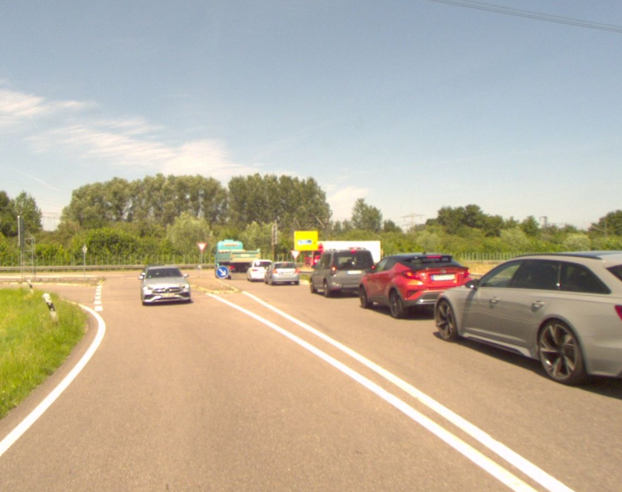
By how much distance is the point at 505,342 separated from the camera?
7.07 meters

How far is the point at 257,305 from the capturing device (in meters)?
17.2

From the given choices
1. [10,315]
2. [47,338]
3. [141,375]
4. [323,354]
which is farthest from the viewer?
[10,315]

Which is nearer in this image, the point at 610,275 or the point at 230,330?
the point at 610,275

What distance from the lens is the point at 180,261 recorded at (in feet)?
202

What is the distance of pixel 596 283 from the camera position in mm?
5873

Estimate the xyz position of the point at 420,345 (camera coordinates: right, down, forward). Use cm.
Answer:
(185, 181, 925)

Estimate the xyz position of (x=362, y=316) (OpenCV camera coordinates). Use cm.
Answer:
(121, 192, 1363)

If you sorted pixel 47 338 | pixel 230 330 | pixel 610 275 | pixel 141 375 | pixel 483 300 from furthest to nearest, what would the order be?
1. pixel 230 330
2. pixel 47 338
3. pixel 483 300
4. pixel 141 375
5. pixel 610 275

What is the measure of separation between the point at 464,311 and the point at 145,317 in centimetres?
998

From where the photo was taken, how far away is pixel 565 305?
612cm

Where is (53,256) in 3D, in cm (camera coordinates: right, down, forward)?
(-3186, 115, 5564)

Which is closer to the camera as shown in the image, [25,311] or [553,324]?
[553,324]

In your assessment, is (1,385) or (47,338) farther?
(47,338)

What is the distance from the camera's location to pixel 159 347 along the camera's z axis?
9293mm

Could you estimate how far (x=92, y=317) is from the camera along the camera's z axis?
47.6ft

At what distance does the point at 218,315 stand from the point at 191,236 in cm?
5038

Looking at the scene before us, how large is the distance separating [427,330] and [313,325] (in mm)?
2692

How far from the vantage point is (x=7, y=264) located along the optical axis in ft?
173

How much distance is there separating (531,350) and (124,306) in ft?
50.0

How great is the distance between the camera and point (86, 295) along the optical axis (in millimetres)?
24367

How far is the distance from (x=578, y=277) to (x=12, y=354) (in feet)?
29.4

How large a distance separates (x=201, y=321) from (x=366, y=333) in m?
4.90
